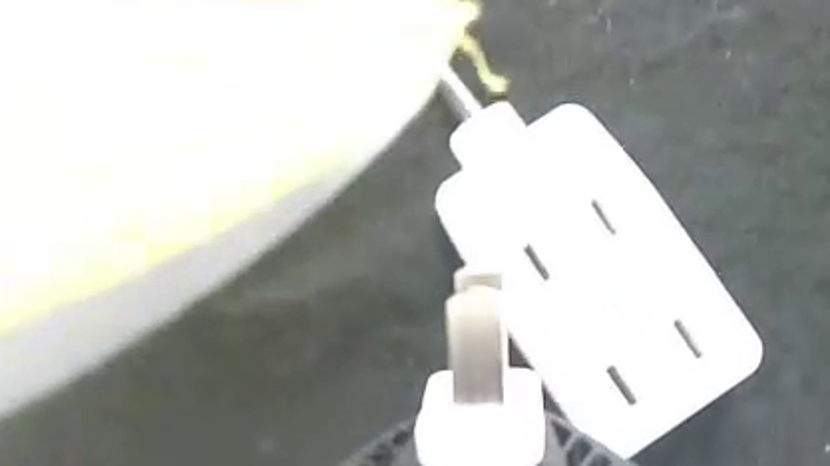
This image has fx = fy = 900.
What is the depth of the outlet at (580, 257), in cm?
13.5
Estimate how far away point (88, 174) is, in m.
0.051
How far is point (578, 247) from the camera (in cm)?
13.4
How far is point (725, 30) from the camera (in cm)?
15.4
